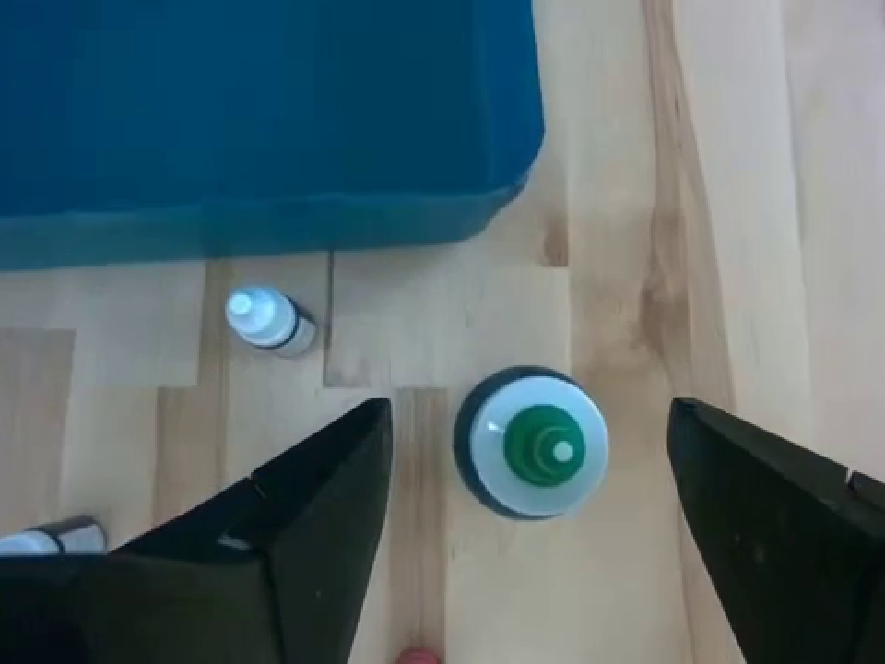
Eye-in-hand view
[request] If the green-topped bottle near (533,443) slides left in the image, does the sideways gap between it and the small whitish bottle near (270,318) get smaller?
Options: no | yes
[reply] yes
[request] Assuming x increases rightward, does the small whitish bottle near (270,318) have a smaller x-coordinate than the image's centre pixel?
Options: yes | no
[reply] yes
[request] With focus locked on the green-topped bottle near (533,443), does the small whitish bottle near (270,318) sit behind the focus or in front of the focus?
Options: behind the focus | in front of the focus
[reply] behind the focus
